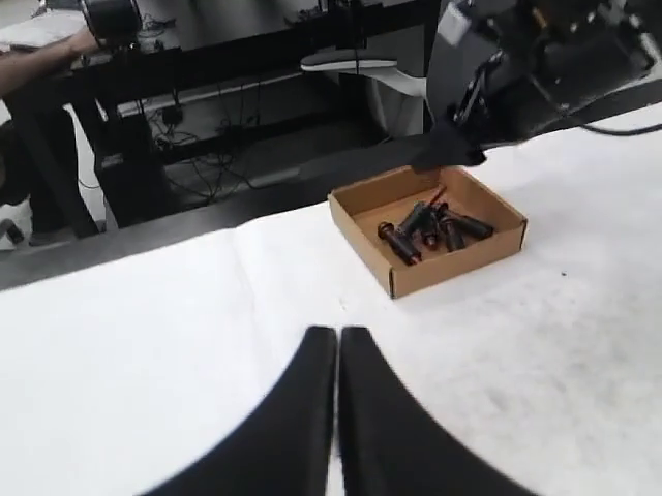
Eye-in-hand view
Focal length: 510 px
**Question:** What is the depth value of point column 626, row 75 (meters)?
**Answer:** About 0.348 meters.

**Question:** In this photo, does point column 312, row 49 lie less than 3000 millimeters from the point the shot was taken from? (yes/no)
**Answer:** yes

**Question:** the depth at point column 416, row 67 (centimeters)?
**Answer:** Depth: 149.0 centimeters.

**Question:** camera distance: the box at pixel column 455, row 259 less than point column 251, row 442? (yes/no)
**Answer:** no

